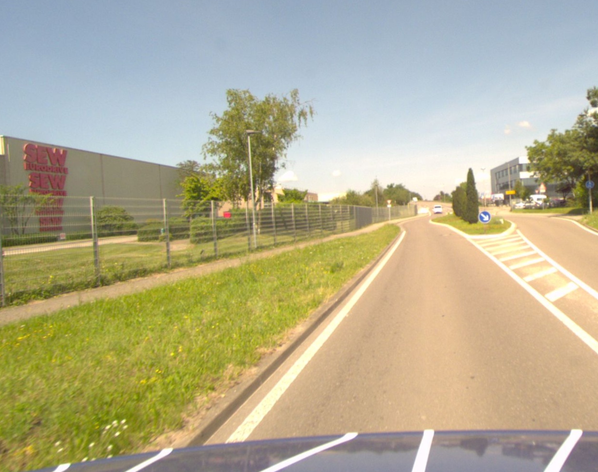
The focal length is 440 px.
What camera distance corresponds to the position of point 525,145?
53.8 meters

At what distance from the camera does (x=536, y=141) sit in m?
50.7

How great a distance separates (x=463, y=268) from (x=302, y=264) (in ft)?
16.0

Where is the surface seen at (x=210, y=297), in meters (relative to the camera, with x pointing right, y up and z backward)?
(-1.52, -1.17, -9.33)

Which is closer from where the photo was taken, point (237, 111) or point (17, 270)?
point (17, 270)

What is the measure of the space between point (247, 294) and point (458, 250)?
8.81 metres

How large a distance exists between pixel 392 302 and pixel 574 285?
353 cm

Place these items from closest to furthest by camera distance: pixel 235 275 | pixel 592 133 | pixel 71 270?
pixel 235 275 → pixel 71 270 → pixel 592 133

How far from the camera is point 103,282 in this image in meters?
12.2

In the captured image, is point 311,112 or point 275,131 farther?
point 311,112

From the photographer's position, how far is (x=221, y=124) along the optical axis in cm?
2559

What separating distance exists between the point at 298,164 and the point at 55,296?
1592cm

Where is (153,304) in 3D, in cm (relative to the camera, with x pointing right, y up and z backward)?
(-238, -119, -899)

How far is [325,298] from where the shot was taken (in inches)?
315

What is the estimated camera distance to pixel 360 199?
2826 inches

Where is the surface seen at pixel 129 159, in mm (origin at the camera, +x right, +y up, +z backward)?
(-25203, 12526, -80678)

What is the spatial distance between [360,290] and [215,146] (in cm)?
1817

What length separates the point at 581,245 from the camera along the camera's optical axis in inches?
510

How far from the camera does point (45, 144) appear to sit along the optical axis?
213ft

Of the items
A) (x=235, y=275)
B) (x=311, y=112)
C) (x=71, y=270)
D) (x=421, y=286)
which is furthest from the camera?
(x=311, y=112)

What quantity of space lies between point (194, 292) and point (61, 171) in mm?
63788

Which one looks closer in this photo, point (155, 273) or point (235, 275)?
point (235, 275)

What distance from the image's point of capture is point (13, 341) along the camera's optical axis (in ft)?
23.1
